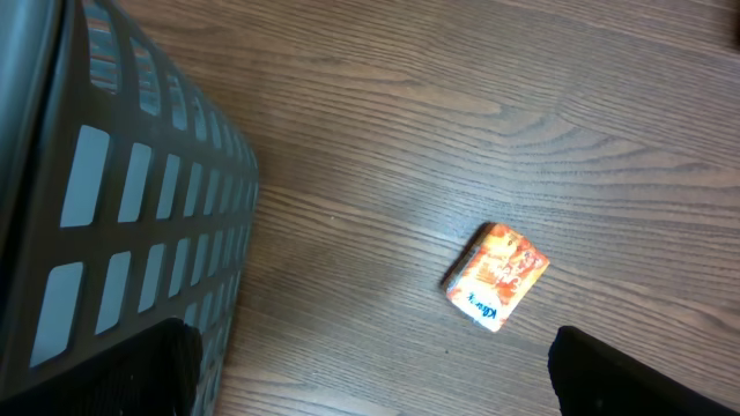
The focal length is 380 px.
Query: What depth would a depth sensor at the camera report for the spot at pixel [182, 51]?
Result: 337 millimetres
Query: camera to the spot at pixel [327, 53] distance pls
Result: 333 millimetres
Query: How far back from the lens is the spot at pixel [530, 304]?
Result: 328 millimetres
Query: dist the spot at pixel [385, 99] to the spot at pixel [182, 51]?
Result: 190 millimetres
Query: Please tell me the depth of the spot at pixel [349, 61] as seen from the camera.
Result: 333 millimetres
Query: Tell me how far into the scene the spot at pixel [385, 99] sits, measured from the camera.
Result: 332 millimetres
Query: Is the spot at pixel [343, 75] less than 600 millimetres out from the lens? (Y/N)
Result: Y
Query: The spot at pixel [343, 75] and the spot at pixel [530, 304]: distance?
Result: 260 millimetres
